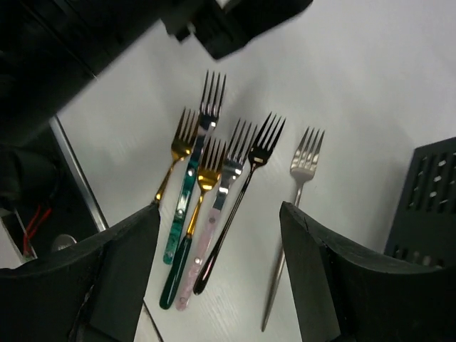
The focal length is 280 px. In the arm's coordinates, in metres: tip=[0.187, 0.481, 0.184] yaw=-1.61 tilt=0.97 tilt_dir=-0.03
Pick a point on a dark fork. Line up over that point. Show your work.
Dark fork: pixel (265, 142)
Going straight down, the gripper lands at: (229, 205)
Gap right in the picture: about 0.040 m
Gap up in the picture: about 0.068 m
Picture right, in the arm's axes = (cos(yaw), sin(yaw)) = (cos(-1.61), sin(-1.61)) = (-0.039, -0.999)
Picture up, in the arm's axes = (-sin(yaw), cos(yaw)) = (0.999, -0.039)
Move = gap right * picture right + gap up * picture up = 0.040 * (-0.039, -0.999) + 0.068 * (0.999, -0.039) = (0.066, -0.043) m
New position = tip + move = (0.187, 0.481) + (0.066, -0.043) = (0.253, 0.438) m
Distance to move = sqrt(0.066^2 + (-0.043)^2) = 0.079 m
Lined up before the move (within 0.02 m)? 0.079 >= 0.02, so no
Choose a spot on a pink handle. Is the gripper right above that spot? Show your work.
Pink handle: pixel (214, 214)
Going straight down, the gripper lands at: (229, 205)
Gap right in the picture: about -0.016 m
Gap up in the picture: about -0.009 m
Picture right, in the arm's axes = (cos(yaw), sin(yaw)) = (cos(-1.61), sin(-1.61)) = (-0.039, -0.999)
Picture up, in the arm's axes = (-sin(yaw), cos(yaw)) = (0.999, -0.039)
Move = gap right * picture right + gap up * picture up = -0.016 * (-0.039, -0.999) + (-0.009) * (0.999, -0.039) = (-0.008, 0.016) m
New position = tip + move = (0.187, 0.481) + (-0.008, 0.016) = (0.179, 0.497) m
Distance to move = sqrt((-0.008)^2 + 0.016^2) = 0.018 m
Lined up (within 0.02 m)? 0.018 < 0.02, so yes
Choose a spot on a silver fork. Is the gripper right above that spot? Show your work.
Silver fork: pixel (303, 167)
Going straight down, the gripper lands at: (229, 205)
Gap right in the picture: about 0.081 m
Gap up in the picture: about 0.040 m
Picture right, in the arm's axes = (cos(yaw), sin(yaw)) = (cos(-1.61), sin(-1.61)) = (-0.039, -0.999)
Picture up, in the arm's axes = (-sin(yaw), cos(yaw)) = (0.999, -0.039)
Move = gap right * picture right + gap up * picture up = 0.081 * (-0.039, -0.999) + 0.040 * (0.999, -0.039) = (0.037, -0.082) m
New position = tip + move = (0.187, 0.481) + (0.037, -0.082) = (0.224, 0.399) m
Distance to move = sqrt(0.037^2 + (-0.082)^2) = 0.090 m
Lined up (within 0.02 m)? 0.090 >= 0.02, so no
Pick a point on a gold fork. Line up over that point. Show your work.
Gold fork: pixel (184, 139)
Going straight down, the gripper lands at: (229, 205)
Gap right in the picture: about -0.049 m
Gap up in the picture: about 0.073 m
Picture right, in the arm's axes = (cos(yaw), sin(yaw)) = (cos(-1.61), sin(-1.61)) = (-0.039, -0.999)
Picture up, in the arm's axes = (-sin(yaw), cos(yaw)) = (0.999, -0.039)
Move = gap right * picture right + gap up * picture up = -0.049 * (-0.039, -0.999) + 0.073 * (0.999, -0.039) = (0.075, 0.046) m
New position = tip + move = (0.187, 0.481) + (0.075, 0.046) = (0.262, 0.527) m
Distance to move = sqrt(0.075^2 + 0.046^2) = 0.088 m
Lined up before the move (within 0.02 m)? 0.088 >= 0.02, so no
